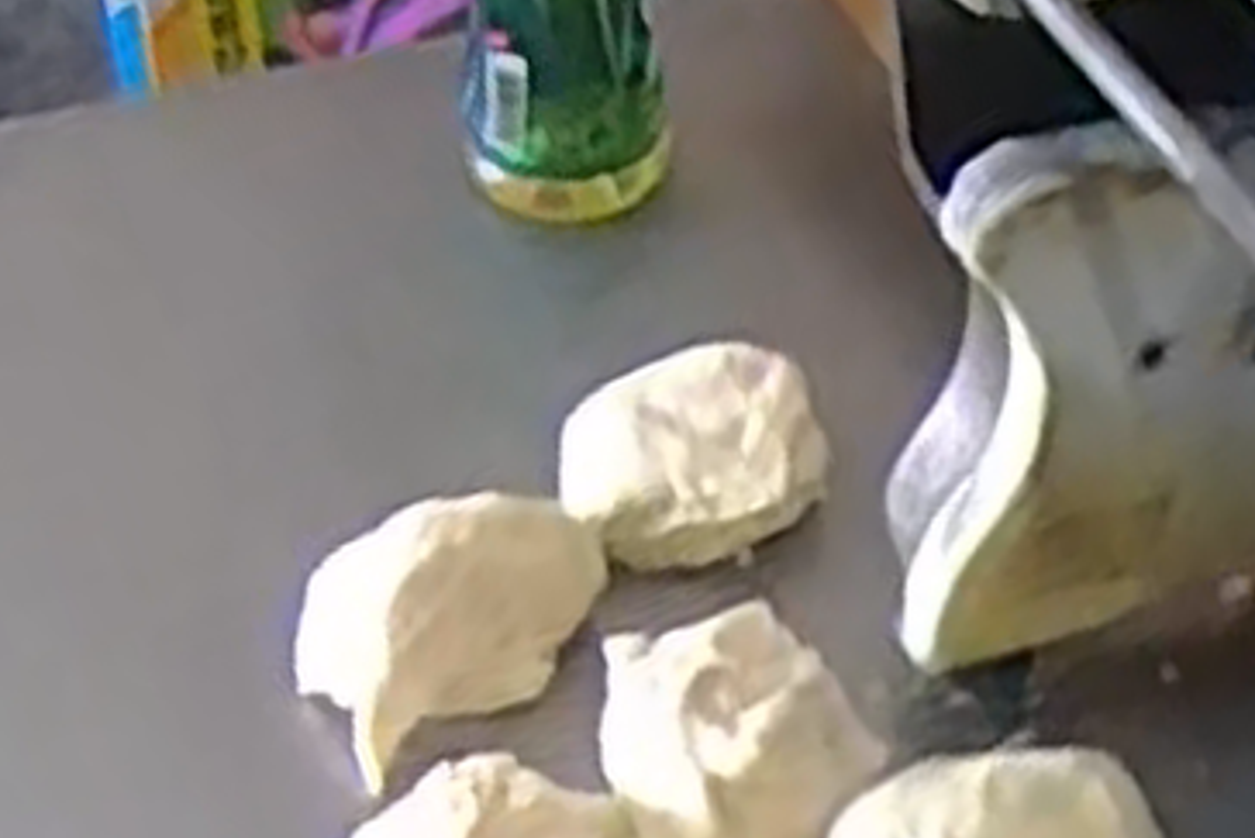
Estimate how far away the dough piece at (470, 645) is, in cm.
68.7
